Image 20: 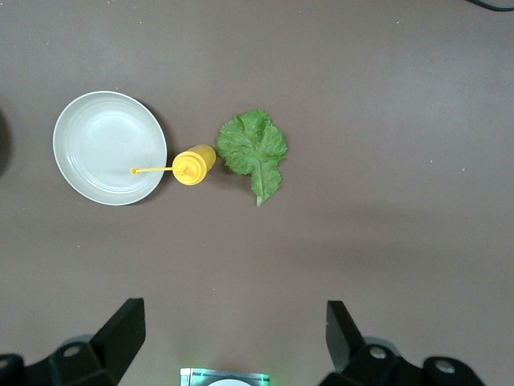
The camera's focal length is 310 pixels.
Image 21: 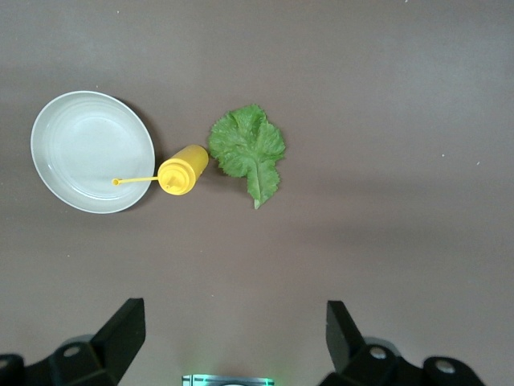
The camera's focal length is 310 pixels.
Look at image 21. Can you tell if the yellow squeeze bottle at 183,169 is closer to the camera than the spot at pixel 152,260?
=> Yep.
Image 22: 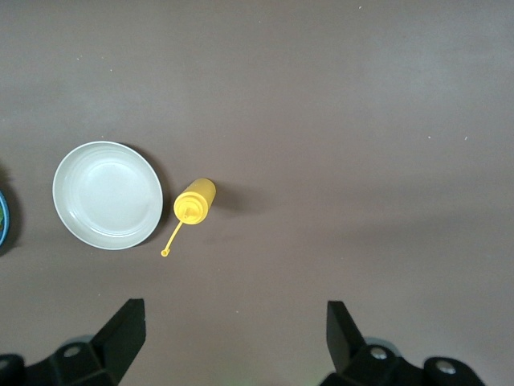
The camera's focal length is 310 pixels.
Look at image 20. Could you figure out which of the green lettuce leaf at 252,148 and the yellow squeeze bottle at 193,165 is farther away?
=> The green lettuce leaf.
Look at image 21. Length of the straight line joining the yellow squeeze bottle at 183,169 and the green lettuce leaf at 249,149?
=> 157mm.
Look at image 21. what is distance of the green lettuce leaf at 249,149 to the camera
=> 510mm.
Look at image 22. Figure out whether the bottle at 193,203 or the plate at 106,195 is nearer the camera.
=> The bottle.
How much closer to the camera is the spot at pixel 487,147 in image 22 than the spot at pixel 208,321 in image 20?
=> 98mm.
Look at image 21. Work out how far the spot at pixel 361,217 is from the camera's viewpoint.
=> 560mm.
